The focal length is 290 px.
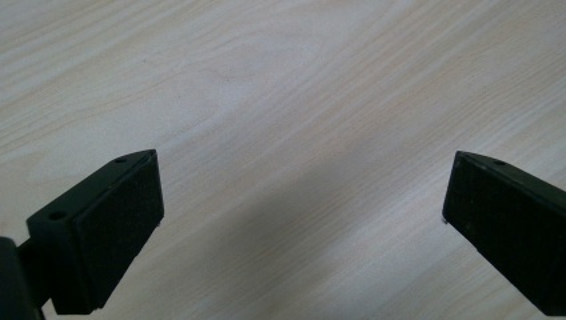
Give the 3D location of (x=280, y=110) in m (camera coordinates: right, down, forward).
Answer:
(-0.001, -0.026, 0.151)

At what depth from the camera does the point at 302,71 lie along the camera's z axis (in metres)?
0.155

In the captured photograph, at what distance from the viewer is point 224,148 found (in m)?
0.147

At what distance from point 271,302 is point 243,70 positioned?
0.386 ft

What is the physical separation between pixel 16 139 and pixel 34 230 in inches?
4.83

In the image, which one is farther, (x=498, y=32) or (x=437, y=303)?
(x=498, y=32)

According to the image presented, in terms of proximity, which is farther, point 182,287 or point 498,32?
point 498,32

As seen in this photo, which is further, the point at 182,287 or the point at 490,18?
the point at 490,18

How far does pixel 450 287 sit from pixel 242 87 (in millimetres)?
145

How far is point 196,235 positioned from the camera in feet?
0.462

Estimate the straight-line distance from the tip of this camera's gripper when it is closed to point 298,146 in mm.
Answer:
39

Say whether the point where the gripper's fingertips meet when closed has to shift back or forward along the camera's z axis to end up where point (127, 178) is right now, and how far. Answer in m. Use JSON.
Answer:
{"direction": "back", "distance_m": 0.036}

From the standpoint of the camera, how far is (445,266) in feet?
0.468

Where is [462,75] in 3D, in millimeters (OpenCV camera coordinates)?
(98, -47, 158)

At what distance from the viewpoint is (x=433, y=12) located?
6.39 inches

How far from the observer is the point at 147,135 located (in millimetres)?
147

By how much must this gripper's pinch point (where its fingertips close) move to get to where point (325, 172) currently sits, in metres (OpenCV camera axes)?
(0.011, 0.004, 0.036)

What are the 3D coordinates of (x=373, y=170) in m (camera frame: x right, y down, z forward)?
(0.046, 0.005, 0.149)

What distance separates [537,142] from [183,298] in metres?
0.199

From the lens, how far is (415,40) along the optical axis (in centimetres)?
16.0

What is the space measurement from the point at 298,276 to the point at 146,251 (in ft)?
0.244

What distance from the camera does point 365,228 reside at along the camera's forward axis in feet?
0.473

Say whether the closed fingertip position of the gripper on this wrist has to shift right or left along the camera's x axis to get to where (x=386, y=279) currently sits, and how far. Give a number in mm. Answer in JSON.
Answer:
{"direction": "right", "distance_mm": 41}

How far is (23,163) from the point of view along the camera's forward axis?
14.3 cm

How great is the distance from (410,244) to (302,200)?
5.8cm
